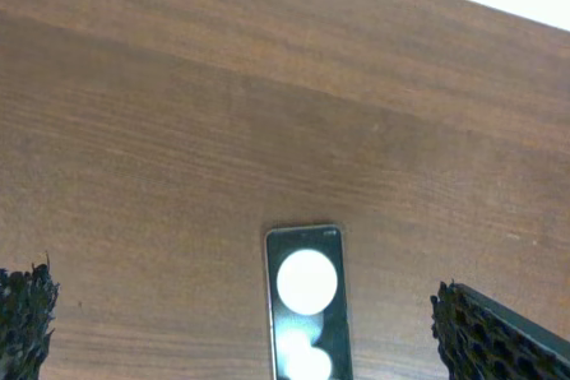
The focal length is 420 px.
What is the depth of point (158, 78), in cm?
37.9
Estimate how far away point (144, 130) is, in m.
0.370
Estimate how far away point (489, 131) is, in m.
0.436
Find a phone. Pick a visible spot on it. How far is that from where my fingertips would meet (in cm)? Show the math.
Where the fingertips would meet: pixel (247, 302), depth: about 9.5 cm
Phone: pixel (304, 249), depth: about 37.4 cm
Forward = object depth - fingertip depth = 37.4 - 9.5 = 27.9 cm
Right of the fingertips: about 4.8 cm
Down from the fingertips: about 5.0 cm
Distance = sqrt(forward^2 + right^2 + down^2) = sqrt(27.9^2 + 4.8^2 + 5.0^2) = 28.7 cm
